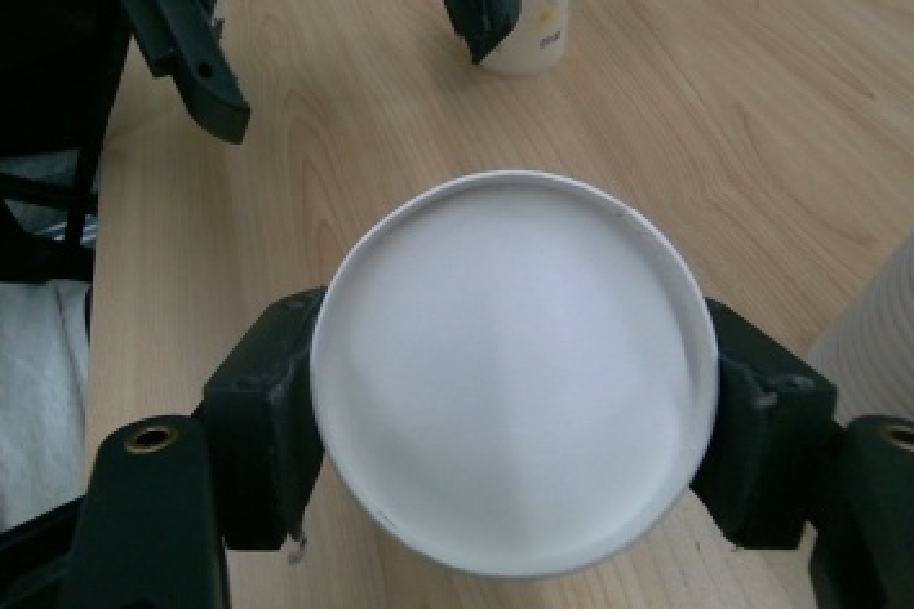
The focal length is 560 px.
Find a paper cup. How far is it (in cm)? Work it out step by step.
Pixel: (512, 357)
Edge pixels: (424, 193), (606, 555)
Size in pixels = sqrt((606 - 424)^2 + (555 - 193)^2) = 405 px
Real size ≈ 5.4 cm
Depth = focal length * real size / size in pixels = 560 * 5.4 / 405 = 7.5 cm
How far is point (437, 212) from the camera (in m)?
0.079
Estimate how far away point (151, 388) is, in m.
0.255
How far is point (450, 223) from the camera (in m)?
0.079
